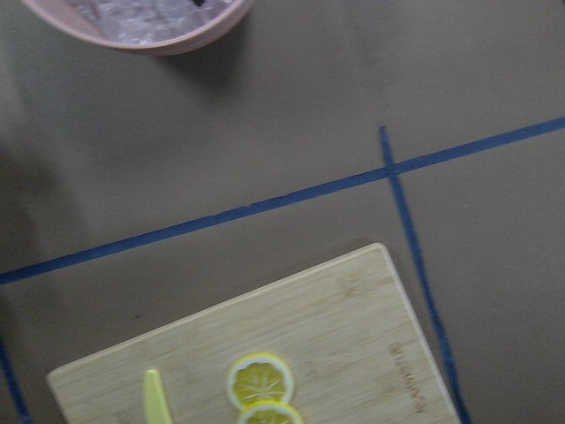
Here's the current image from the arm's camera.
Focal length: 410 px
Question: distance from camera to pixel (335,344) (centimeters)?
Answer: 35.3cm.

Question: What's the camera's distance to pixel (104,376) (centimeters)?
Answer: 35.3cm.

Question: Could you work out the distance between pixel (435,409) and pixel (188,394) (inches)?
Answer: 8.4in.

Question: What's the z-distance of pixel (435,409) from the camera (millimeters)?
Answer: 355mm.

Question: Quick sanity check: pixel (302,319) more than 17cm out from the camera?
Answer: Yep.

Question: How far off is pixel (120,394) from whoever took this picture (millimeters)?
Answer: 353mm.

